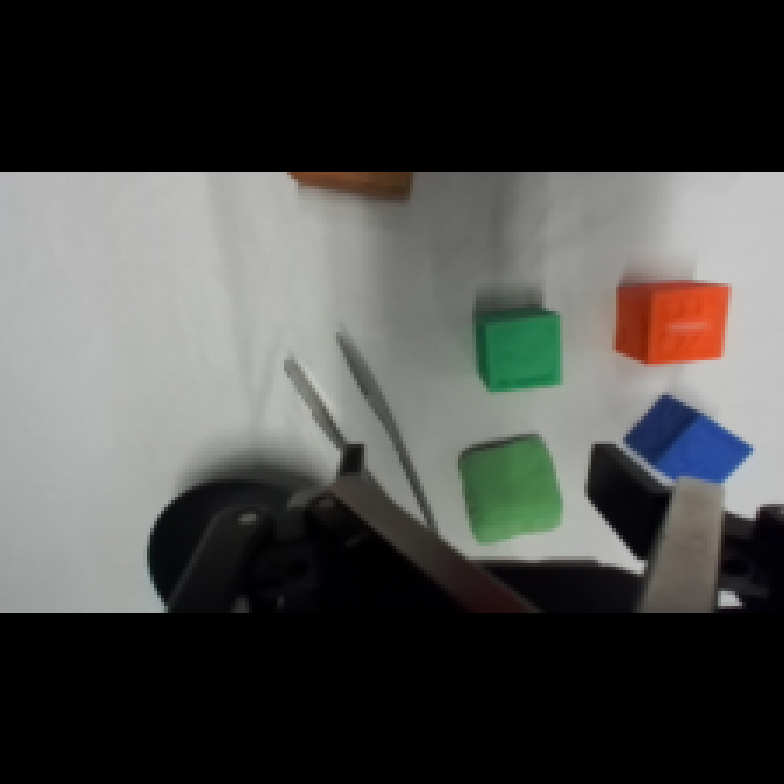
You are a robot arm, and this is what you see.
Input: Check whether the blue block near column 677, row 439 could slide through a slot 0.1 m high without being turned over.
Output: Yes
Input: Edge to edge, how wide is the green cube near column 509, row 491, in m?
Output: 0.082 m
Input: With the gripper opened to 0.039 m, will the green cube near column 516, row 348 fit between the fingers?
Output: No
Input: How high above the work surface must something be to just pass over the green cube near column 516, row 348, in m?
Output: 0.050 m
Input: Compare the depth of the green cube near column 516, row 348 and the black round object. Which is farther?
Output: The black round object
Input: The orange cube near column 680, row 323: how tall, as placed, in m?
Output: 0.052 m
